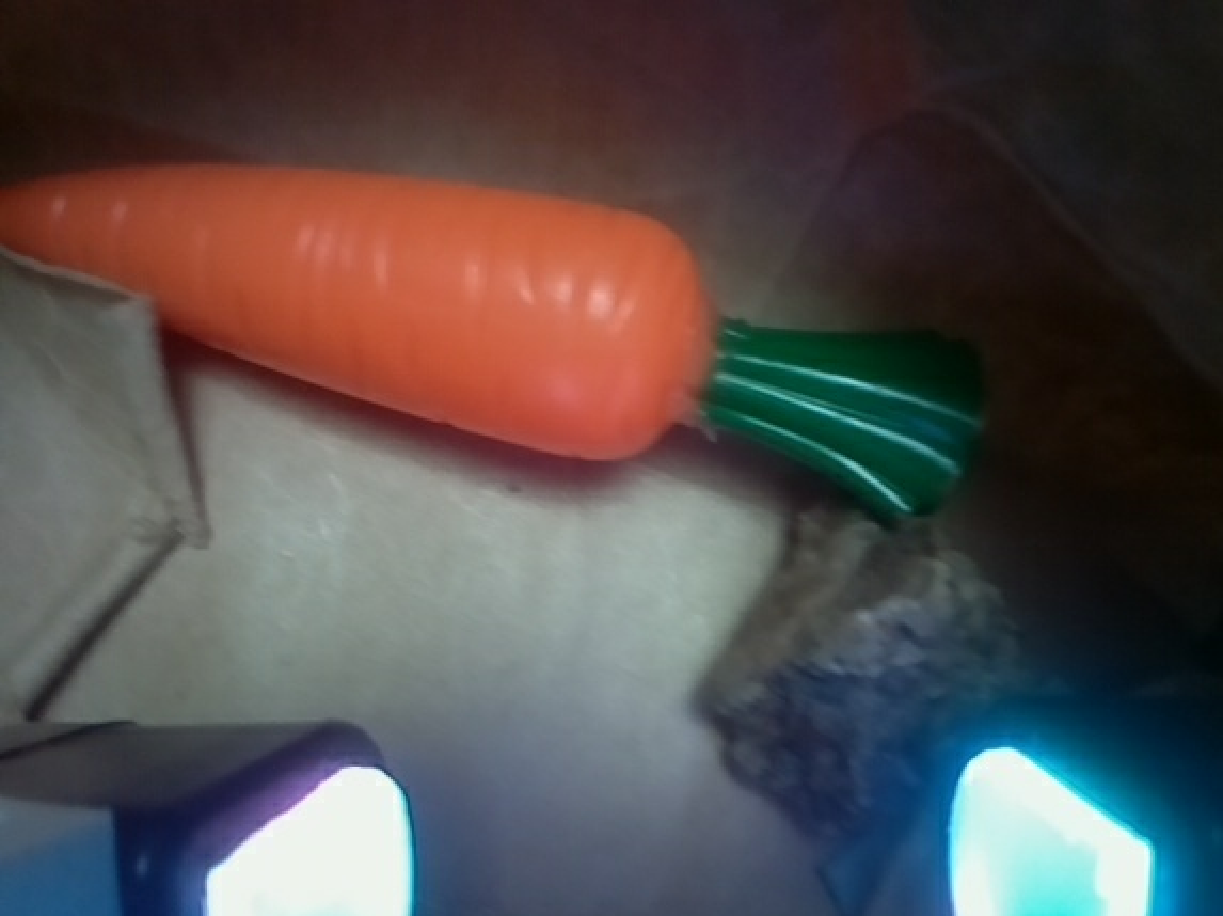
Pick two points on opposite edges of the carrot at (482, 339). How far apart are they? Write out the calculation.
Actual span ≈ 2.6 cm
Edges: (465, 428), (512, 194)
Apparent span = sqrt((512 - 465)^2 + (428 - 194)^2) = 239 px
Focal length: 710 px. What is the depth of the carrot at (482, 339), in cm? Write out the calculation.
Depth = focal length * actual span / apparent span = 710 * 2.6 / 239 = 7.7 cm
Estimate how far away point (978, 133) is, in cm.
6.9
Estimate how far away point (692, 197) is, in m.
0.089
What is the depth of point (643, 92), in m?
0.081
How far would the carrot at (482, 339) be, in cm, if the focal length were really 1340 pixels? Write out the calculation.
Depth = focal length * actual span / apparent span = 1340 * 2.6 / 239 = 14.6 cm
